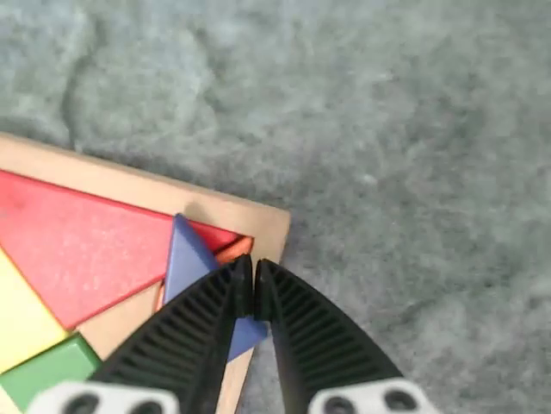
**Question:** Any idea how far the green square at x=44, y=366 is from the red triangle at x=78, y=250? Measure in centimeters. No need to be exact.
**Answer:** 5

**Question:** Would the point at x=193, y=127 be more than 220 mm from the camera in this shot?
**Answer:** nope

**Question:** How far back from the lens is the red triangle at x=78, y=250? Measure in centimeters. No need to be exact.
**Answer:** 13

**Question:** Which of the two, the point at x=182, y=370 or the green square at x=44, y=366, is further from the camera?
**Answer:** green square at x=44, y=366

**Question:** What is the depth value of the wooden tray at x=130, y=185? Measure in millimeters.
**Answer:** 124

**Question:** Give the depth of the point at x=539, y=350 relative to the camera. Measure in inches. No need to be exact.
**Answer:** 6

